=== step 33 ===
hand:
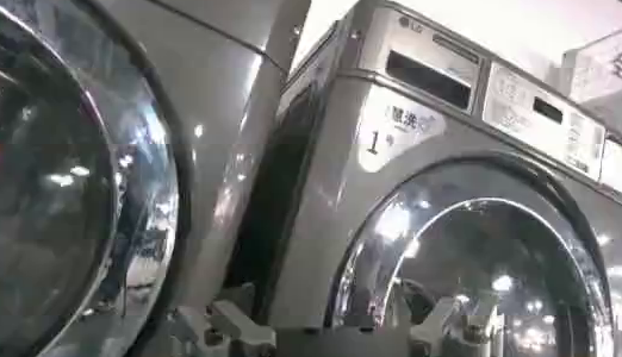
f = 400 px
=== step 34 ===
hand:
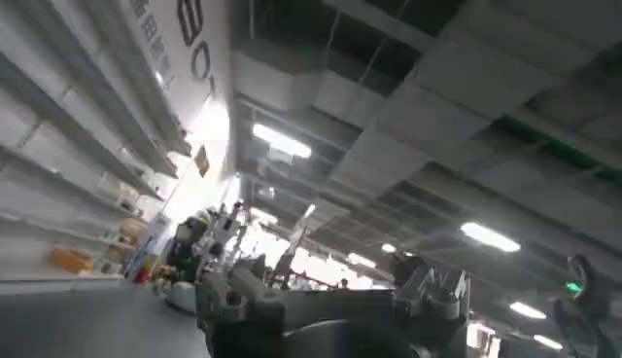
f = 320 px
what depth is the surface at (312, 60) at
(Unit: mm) Looks like 5001 millimeters.
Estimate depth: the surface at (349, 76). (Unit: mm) That's 4868 millimeters.
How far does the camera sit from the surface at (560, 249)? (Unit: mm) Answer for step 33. The depth is 773 millimeters.
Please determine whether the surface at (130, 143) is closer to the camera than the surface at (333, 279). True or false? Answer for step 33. True
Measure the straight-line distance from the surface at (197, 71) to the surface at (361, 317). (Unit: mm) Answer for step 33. They're about 411 millimeters apart.
